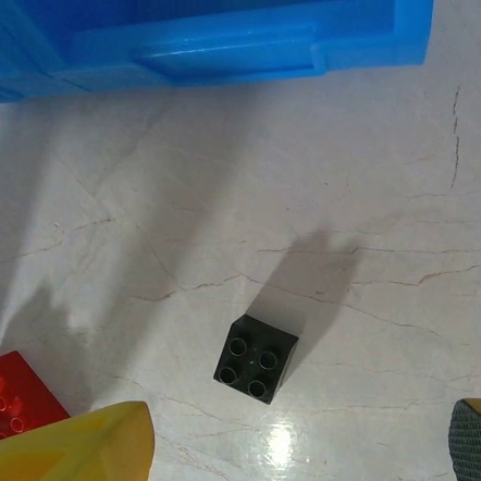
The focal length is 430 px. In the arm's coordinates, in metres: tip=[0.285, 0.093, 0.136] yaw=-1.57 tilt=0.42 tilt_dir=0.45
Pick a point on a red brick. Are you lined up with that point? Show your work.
Red brick: pixel (1, 397)
Where the gripper would land: (348, 312)
Offset right in the picture ≈ -0.197 m
Offset up in the picture ≈ -0.052 m
Picture right, in the arm's axes = (cos(yaw), sin(yaw)) = (cos(-1.57), sin(-1.57)) = (0.001, -1.000)
Picture up, in the arm's axes = (-sin(yaw), cos(yaw)) = (1.000, 0.001)
Move = offset right · picture right + offset up · picture up = -0.197 · (0.001, -1.000) + (-0.052) · (1.000, 0.001) = (-0.052, 0.197) m
New position = tip + move = (0.285, 0.093) + (-0.052, 0.197) = (0.233, 0.290) m
Distance to move = √((-0.052)² + 0.197²) = 0.204 m
Lined up (within 0.02 m)? 0.204 ≥ 0.02, so no
